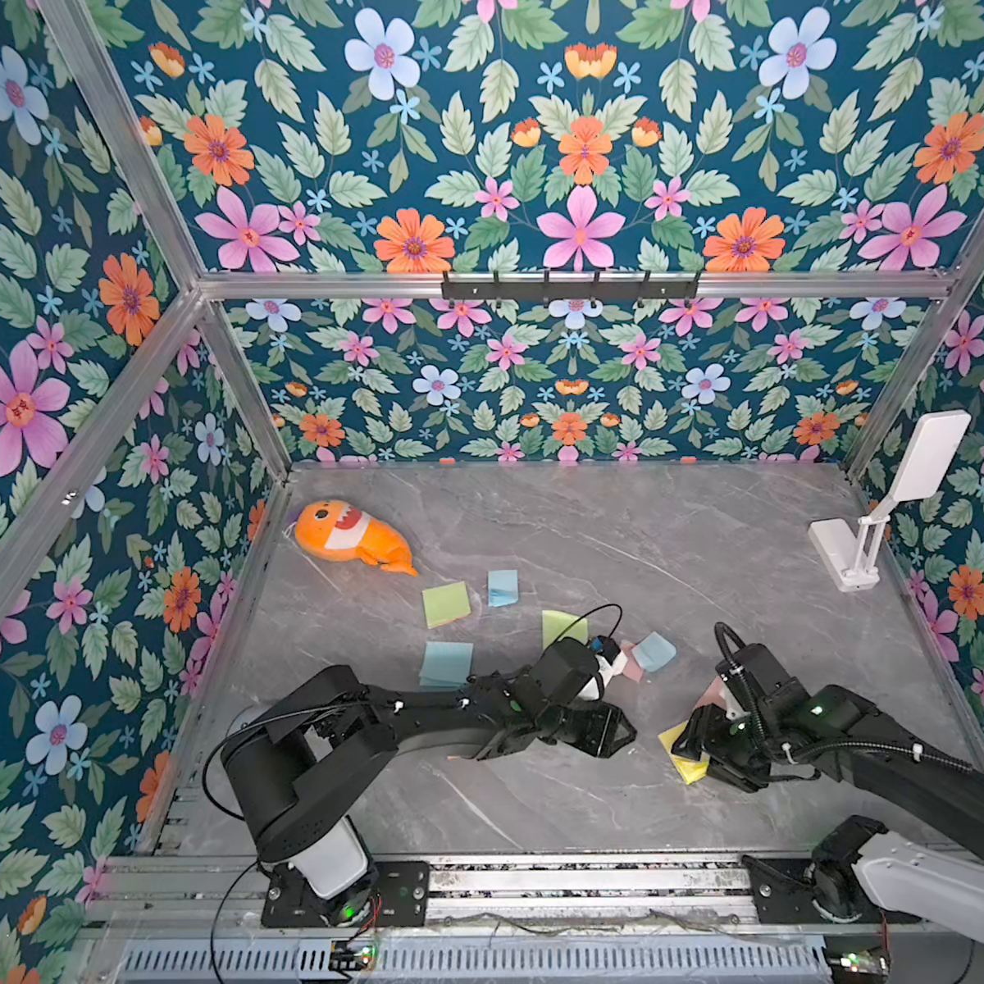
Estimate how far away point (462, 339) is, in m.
1.045
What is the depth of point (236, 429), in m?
1.118
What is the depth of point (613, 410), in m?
1.169
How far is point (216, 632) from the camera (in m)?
1.041
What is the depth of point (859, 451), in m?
1.215
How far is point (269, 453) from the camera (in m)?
1.213
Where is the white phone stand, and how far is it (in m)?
(853, 557), 1.009 m
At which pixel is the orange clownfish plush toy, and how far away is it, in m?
(331, 529), 1.009 m
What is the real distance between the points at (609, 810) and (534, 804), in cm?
10.3
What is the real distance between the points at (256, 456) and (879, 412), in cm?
121.2
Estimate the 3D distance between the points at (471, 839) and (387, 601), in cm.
40.2
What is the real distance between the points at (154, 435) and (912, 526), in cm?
127.4
